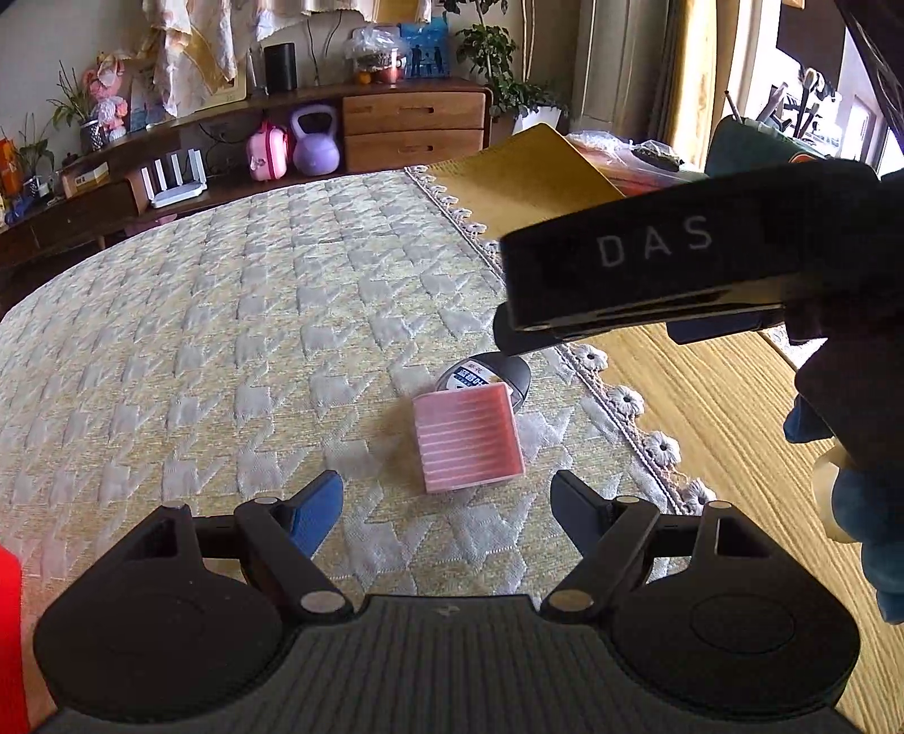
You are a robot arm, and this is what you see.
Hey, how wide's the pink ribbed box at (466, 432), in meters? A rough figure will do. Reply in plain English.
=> To grasp the pink ribbed box at (466, 432), the gripper must open about 0.04 meters.
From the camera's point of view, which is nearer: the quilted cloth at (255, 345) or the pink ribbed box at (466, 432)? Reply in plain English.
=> Weighing the quilted cloth at (255, 345) against the pink ribbed box at (466, 432) for camera distance, the nearer is the pink ribbed box.
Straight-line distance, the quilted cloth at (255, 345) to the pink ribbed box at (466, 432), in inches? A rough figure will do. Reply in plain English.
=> The 3D distance between the quilted cloth at (255, 345) and the pink ribbed box at (466, 432) comes to 6 inches.
